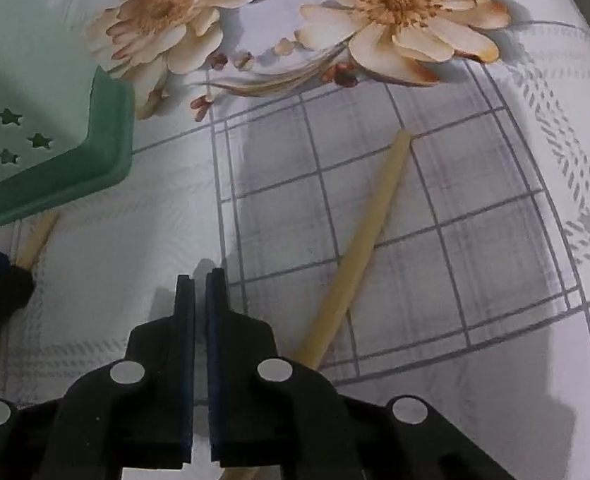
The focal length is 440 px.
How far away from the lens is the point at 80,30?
0.21 m

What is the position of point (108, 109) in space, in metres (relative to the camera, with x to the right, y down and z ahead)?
(-0.072, -0.051, 0.153)

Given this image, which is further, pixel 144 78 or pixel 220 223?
pixel 144 78

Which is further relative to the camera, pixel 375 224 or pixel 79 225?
pixel 79 225

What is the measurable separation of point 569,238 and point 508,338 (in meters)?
0.03

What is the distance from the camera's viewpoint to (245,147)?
14.4 cm

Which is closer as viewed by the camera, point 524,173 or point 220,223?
point 524,173

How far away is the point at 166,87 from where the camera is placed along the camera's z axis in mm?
167

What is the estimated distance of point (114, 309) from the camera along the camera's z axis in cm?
13.5

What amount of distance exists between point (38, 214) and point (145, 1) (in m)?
0.13

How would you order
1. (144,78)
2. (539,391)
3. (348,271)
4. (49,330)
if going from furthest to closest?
1. (144,78)
2. (49,330)
3. (348,271)
4. (539,391)

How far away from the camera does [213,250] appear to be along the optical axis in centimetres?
13.4

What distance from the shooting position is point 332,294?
0.381 ft

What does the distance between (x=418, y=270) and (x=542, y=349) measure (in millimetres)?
41

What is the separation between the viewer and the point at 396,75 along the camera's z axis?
13.5 centimetres

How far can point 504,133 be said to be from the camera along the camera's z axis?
11.7 cm

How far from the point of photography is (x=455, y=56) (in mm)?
130

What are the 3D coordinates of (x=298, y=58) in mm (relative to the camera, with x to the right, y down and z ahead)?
(3, -67, 152)

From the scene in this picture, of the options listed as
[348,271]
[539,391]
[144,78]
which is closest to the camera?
[539,391]

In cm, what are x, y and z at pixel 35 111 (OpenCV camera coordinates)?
(-8.2, -4.1, 11.7)

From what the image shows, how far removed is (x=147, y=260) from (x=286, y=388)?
79 mm

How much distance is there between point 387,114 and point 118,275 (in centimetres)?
10.4

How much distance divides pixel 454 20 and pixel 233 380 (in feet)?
0.45
